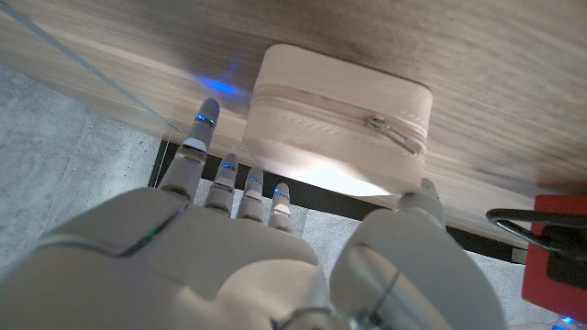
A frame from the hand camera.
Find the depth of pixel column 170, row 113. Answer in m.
around 0.303 m
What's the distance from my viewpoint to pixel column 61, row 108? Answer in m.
around 0.420 m
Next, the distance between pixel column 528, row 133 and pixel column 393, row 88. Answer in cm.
around 8.9 cm
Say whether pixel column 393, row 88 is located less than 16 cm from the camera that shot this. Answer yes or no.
yes
